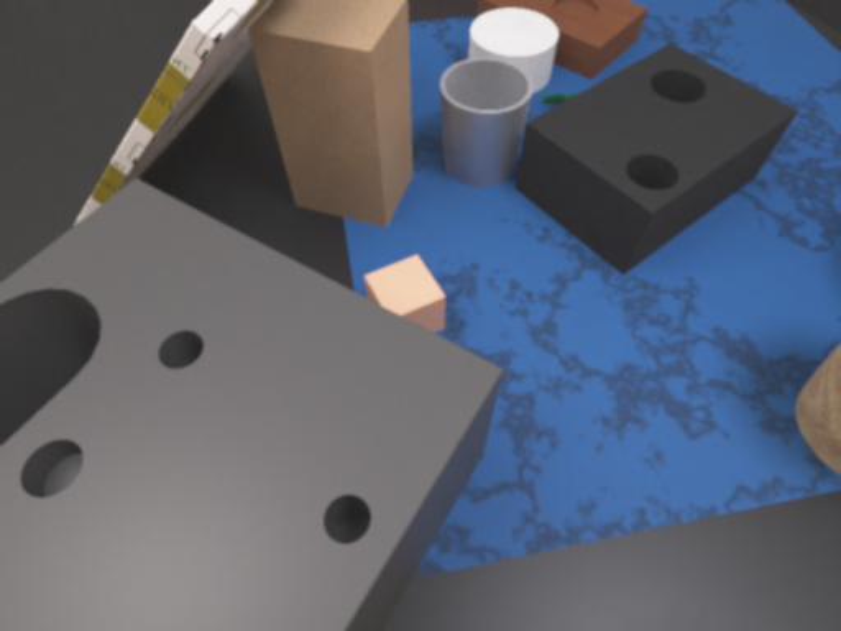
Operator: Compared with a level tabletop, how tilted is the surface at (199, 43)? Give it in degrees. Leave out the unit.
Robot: 90
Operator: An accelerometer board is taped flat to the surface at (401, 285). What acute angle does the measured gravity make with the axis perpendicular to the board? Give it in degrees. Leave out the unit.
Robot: 0
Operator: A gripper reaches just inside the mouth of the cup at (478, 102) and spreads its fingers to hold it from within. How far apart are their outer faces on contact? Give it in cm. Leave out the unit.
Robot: 4.4
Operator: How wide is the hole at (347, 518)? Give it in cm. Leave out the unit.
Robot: 1.3
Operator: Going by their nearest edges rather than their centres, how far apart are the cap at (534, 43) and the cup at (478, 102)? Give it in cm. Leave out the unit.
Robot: 4.5
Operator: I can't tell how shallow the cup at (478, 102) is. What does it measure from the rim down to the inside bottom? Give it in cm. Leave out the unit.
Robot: 4.5
